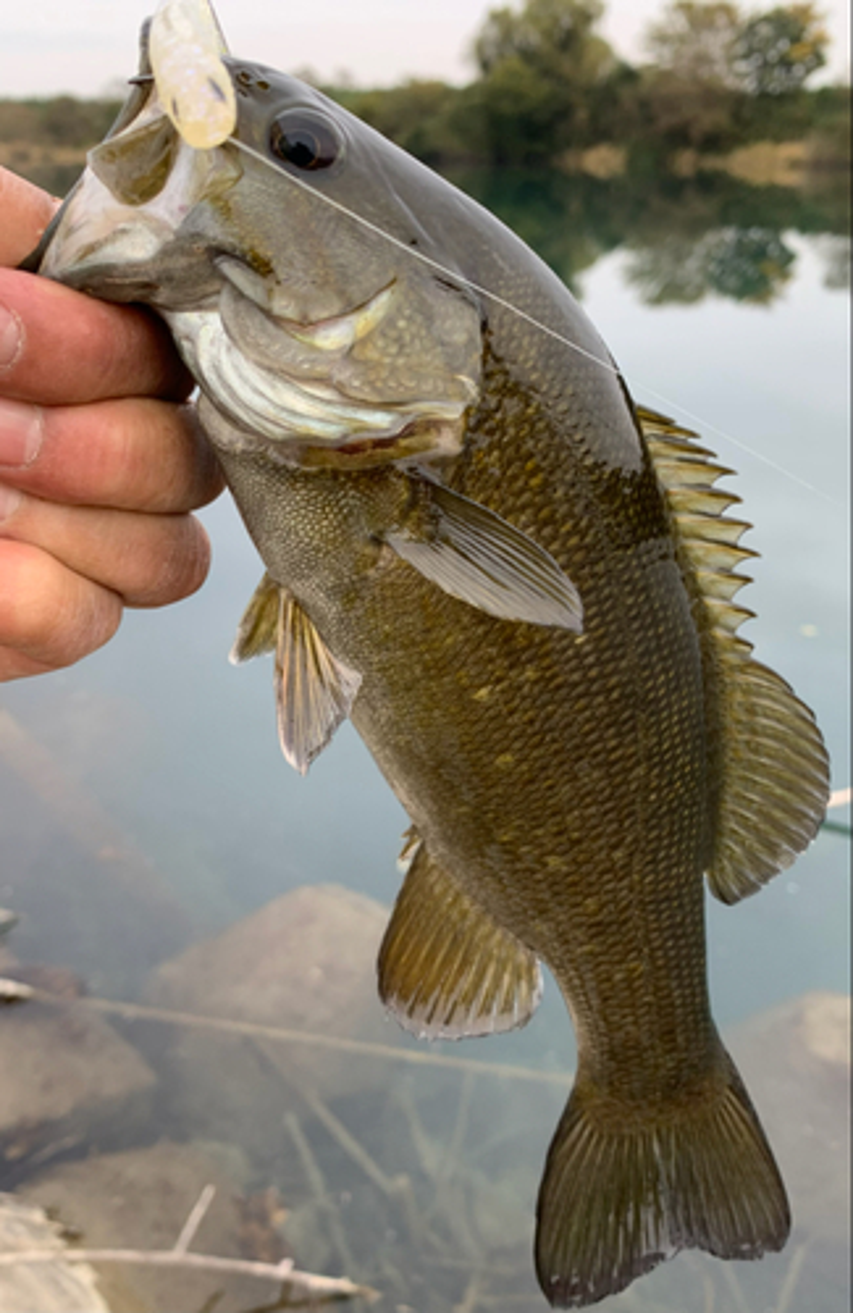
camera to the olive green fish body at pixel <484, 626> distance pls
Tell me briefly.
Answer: 236 millimeters, roughly.
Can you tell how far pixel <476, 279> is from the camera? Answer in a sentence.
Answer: Pixel <476, 279> sits about 224 millimeters away.
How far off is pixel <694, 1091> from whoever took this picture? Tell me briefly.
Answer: Looks like 288 millimeters.
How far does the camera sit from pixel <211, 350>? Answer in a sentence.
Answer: I'd estimate 211 millimeters.
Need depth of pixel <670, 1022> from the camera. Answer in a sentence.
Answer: The camera is 287 millimeters from pixel <670, 1022>.
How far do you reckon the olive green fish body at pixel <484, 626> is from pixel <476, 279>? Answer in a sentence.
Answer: My estimate is 57 millimeters.
